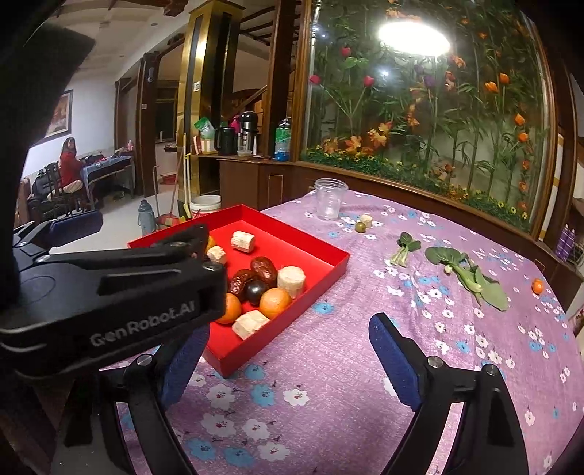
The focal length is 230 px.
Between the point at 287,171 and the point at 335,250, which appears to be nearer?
the point at 335,250

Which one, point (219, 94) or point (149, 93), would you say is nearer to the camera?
point (219, 94)

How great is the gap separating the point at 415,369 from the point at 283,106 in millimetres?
1851

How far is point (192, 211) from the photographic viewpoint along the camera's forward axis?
1896 millimetres

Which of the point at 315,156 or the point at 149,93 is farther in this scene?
the point at 149,93

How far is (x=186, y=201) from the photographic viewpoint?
6.754ft

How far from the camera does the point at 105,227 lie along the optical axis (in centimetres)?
204.3

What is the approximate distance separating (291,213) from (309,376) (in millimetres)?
380

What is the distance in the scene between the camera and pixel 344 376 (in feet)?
0.593

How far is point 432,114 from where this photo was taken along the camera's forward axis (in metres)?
0.945

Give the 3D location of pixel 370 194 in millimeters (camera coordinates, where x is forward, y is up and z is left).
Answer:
(1307, 362, -514)

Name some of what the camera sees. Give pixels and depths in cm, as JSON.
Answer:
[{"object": "tablecloth", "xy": [329, 365], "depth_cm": 19.1}]

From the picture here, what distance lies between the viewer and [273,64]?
1229 mm

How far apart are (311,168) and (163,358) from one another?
1508 millimetres

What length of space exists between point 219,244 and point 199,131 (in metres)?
1.859

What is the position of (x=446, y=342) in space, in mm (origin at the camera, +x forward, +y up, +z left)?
(210, -112, -196)

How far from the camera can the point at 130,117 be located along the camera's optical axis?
2.890 meters

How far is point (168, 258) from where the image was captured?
0.076m
